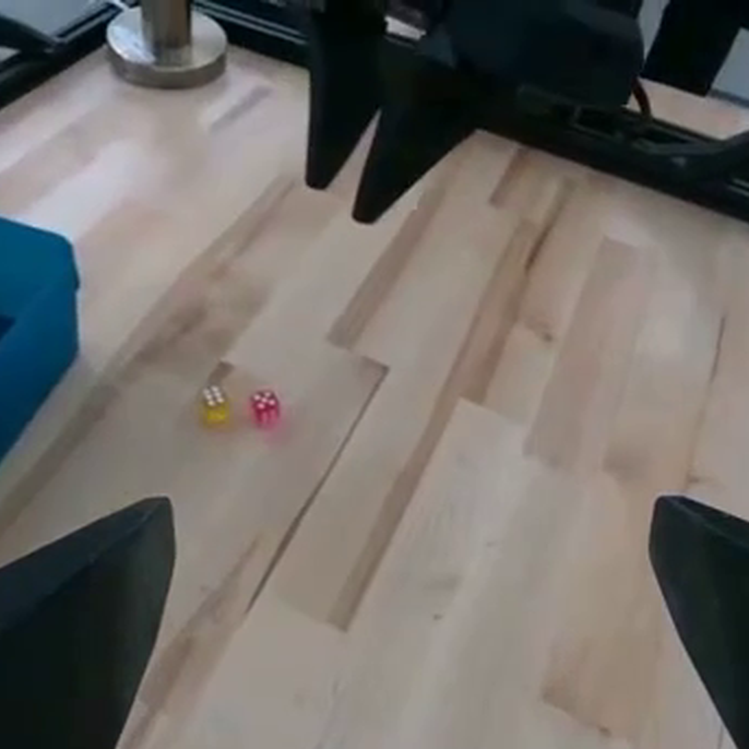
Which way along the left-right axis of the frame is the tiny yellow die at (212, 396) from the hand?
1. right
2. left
2. left
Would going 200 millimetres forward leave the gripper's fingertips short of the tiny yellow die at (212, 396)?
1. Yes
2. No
1. Yes
